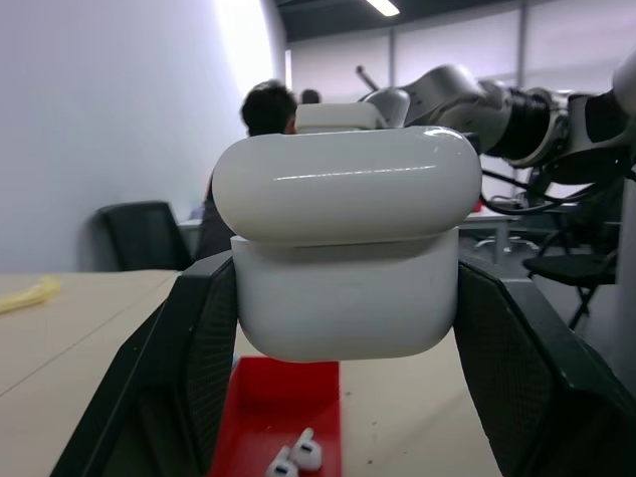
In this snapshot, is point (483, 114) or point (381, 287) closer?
point (381, 287)

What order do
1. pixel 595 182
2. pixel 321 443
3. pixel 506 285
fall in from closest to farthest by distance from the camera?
pixel 506 285, pixel 321 443, pixel 595 182

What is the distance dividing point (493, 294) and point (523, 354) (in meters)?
0.014

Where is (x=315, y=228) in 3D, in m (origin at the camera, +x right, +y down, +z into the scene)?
(0.000, -0.002, 0.077)

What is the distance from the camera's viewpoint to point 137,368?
0.062 m

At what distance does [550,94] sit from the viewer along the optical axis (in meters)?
0.332

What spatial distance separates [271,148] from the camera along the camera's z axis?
0.077m

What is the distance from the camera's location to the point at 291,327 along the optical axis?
86 millimetres

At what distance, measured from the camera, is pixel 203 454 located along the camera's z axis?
2.66 inches

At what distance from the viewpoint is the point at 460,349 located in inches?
3.45

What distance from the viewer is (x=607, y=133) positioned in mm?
314

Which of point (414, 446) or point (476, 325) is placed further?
point (414, 446)

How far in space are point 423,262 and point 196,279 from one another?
4.6cm

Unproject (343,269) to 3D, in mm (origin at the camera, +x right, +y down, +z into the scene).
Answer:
(5, 7, 84)

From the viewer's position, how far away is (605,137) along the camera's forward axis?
0.316 metres

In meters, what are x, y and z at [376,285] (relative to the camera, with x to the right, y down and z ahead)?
(0.012, 0.010, 0.084)

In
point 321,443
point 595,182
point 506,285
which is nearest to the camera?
point 506,285

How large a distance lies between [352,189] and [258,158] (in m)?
0.019

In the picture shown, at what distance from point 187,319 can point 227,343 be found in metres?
0.017

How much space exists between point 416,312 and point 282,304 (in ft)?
0.093

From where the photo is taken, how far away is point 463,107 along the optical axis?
12.06 inches

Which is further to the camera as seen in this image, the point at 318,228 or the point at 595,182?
the point at 595,182

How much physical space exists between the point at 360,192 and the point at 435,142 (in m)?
0.018
